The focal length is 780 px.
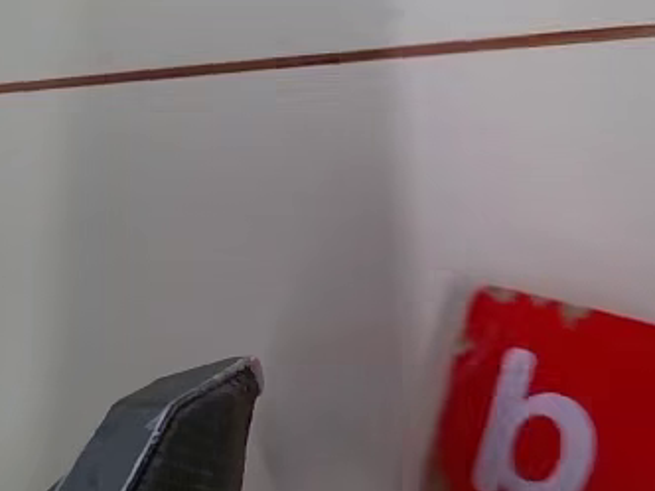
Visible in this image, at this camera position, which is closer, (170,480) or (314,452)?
(170,480)

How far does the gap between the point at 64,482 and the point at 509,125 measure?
78mm

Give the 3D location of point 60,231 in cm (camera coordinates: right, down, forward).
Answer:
(-4.1, -0.2, 12.5)

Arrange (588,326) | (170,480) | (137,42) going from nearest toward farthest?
(170,480) → (588,326) → (137,42)

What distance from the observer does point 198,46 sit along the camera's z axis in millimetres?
133

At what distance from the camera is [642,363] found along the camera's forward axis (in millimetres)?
92

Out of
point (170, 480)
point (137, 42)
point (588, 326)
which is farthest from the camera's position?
point (137, 42)

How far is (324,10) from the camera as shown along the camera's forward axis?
0.130m

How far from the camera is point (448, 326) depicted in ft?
0.342

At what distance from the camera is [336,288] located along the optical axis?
0.111 metres

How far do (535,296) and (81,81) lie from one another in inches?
3.26

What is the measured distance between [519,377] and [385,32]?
6.2cm

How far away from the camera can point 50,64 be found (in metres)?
0.136

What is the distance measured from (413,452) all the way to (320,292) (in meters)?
0.026

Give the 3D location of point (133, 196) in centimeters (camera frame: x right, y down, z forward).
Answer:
(-3.0, -0.7, 12.5)

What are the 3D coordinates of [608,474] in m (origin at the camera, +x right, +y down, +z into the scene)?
(0.034, 0.027, 0.088)

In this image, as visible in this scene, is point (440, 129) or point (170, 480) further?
point (440, 129)

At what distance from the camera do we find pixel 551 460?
0.295 feet

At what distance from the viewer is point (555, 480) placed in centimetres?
8.9

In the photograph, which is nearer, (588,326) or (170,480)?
(170,480)

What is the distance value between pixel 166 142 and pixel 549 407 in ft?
0.238

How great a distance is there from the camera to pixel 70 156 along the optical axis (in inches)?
5.11

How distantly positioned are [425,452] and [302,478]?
16 millimetres
